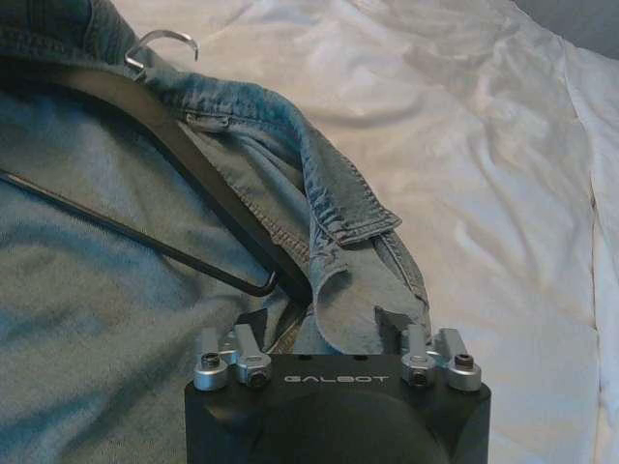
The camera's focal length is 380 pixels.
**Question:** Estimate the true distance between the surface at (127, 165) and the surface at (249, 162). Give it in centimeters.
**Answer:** I get 12.0 cm.

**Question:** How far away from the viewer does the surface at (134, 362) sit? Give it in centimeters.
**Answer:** 26.1 cm or so.

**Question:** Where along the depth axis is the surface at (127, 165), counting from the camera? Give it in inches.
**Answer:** Close to 13.0 in.

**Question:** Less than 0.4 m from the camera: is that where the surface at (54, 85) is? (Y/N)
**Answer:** Y

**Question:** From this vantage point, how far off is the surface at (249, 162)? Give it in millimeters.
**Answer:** Its depth is about 401 mm.

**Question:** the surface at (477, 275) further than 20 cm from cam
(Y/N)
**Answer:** Y

